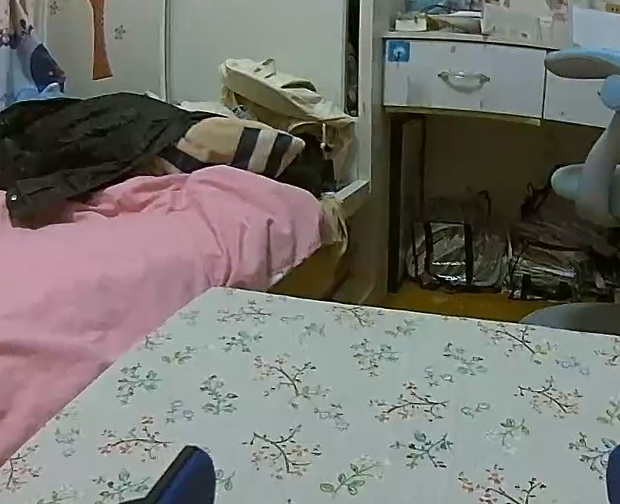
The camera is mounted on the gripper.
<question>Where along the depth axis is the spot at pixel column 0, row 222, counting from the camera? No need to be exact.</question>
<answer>652 mm.</answer>
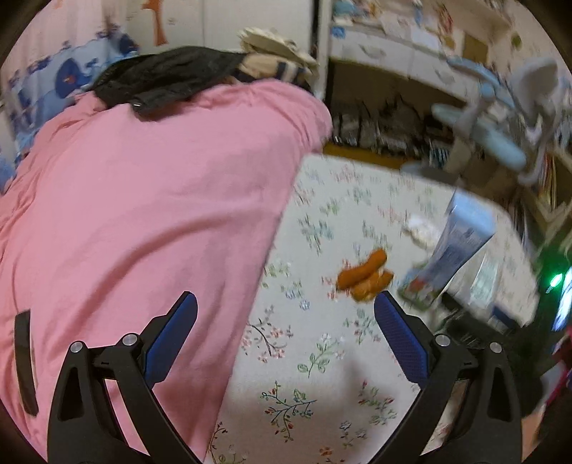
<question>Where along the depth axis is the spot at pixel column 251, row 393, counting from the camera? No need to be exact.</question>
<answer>148 mm.</answer>
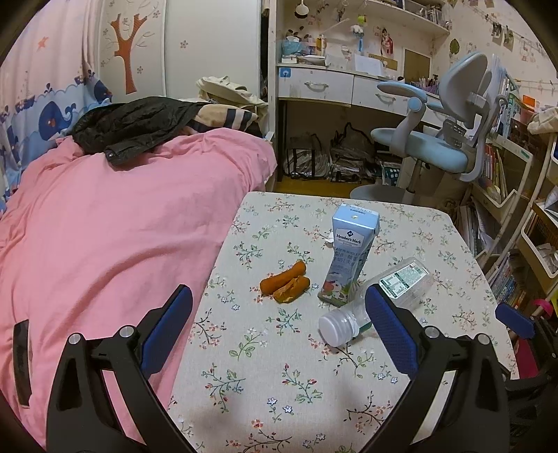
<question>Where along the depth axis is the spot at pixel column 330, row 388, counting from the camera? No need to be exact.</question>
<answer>174 mm.</answer>
